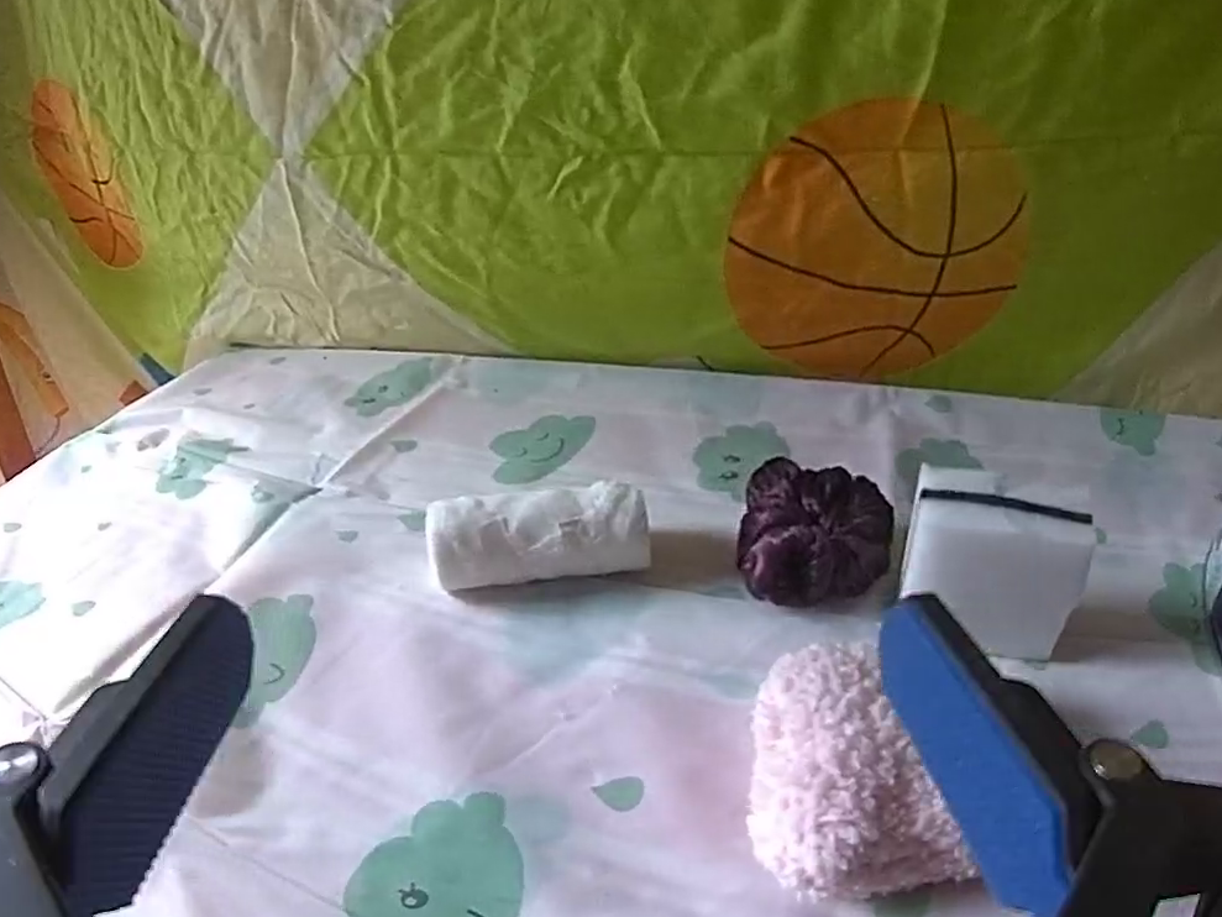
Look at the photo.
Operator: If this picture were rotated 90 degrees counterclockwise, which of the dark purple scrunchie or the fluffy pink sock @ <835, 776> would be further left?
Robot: the dark purple scrunchie
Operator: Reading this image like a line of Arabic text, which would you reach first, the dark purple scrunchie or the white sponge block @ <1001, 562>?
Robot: the white sponge block
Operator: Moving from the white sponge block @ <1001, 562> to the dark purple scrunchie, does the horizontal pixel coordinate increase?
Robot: no
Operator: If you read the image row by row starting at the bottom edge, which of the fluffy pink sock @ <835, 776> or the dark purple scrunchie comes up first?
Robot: the fluffy pink sock
